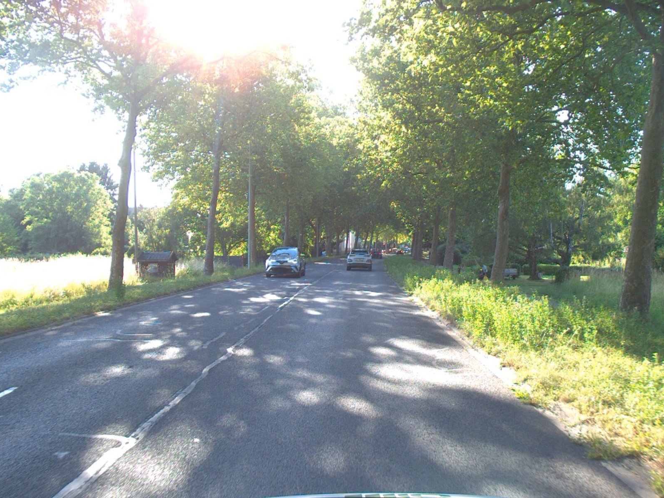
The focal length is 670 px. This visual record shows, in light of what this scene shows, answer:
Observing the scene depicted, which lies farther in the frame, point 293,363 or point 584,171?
point 584,171

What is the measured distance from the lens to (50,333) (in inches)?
459

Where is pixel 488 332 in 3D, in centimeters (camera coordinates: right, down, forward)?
(263, 134, 1117)

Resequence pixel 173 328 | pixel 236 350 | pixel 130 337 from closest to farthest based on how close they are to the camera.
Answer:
pixel 236 350, pixel 130 337, pixel 173 328

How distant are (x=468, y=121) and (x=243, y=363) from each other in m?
14.7

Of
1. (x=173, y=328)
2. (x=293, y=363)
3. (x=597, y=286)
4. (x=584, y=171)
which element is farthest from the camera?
(x=597, y=286)

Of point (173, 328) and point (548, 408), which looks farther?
point (173, 328)

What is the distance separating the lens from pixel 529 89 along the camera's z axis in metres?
18.2

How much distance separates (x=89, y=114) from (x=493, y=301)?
55.1ft

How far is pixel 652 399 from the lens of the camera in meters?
5.87

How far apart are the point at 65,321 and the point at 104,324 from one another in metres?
0.79

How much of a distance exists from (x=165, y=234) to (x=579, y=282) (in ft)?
171

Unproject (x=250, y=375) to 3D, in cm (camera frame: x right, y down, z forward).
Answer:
(-97, 144, 807)

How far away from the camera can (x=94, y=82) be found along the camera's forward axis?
2286cm

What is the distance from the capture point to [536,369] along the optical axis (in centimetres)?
762

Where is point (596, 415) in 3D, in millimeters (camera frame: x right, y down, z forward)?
(2395, 1436, 5974)

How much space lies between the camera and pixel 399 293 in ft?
77.7

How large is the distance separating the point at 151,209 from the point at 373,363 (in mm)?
74074

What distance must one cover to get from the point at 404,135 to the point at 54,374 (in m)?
18.9

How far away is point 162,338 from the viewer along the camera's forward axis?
437 inches

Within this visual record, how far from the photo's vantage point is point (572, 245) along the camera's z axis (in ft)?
173

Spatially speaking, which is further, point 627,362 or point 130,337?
point 130,337

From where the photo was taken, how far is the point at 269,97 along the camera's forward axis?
3172 cm
